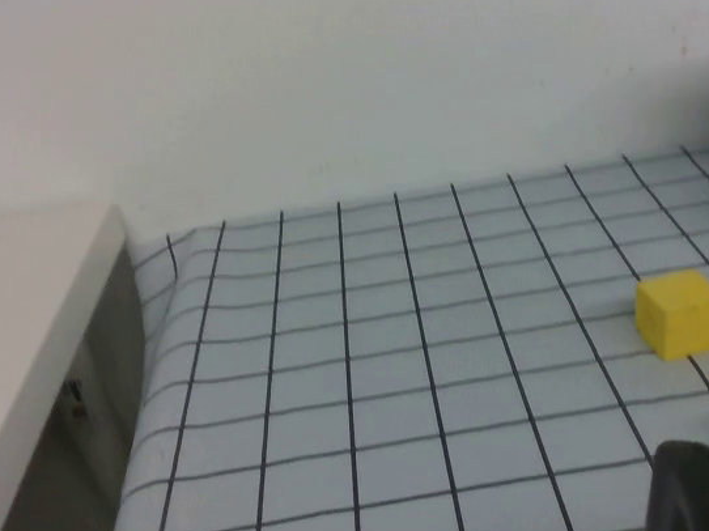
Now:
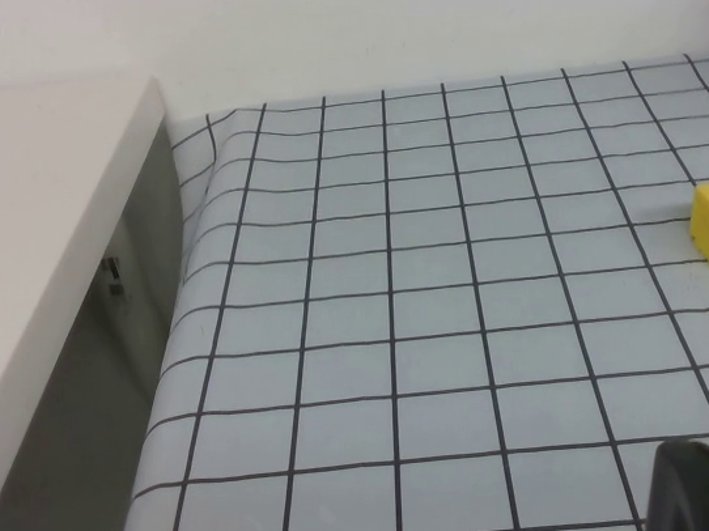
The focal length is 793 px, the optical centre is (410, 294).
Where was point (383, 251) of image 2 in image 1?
[342, 360]
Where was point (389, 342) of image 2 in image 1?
[349, 451]
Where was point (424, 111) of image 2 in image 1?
[378, 221]
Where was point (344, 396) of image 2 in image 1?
[306, 511]
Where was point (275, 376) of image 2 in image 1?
[236, 495]
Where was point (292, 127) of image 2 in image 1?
[251, 243]
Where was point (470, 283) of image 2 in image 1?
[427, 387]
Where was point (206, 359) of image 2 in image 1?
[165, 482]
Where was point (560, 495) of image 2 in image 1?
out of view
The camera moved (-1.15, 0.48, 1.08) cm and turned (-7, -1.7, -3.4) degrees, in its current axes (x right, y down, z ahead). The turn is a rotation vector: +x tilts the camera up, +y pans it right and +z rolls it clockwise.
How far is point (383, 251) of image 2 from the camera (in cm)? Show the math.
Same point in image 1: (342, 360)
Lens distortion: small
Without the rotation = (342, 360) rotated by (7, 1.7, 3.4) degrees = (365, 260)
Disparity in x = 365 − 383 = -18 px
Pixels from centre = 365 − 410 = -45 px
Depth = (focal length × move right − pixels from centre × move ahead) ÷ disparity = (793 × (-1.15) − (-45) × 1.08) ÷ (-18) = (-911.95 − (-48.6)) ÷ (-18) = -863.35 ÷ (-18) = 48.0 cm
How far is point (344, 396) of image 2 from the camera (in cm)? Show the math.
Same point in image 1: (306, 511)
Lens distortion: small
Without the rotation = (306, 511) rotated by (7, 1.7, 3.4) degrees = (323, 404)
Disparity in x = 323 − 344 = -21 px
Pixels from centre = 323 − 410 = -87 px
Depth = (focal length × move right − pixels from centre × move ahead) ÷ disparity = (793 × (-1.15) − (-87) × 1.08) ÷ (-21) = (-911.95 − (-93.96)) ÷ (-21) = -817.99 ÷ (-21) = 39.0 cm
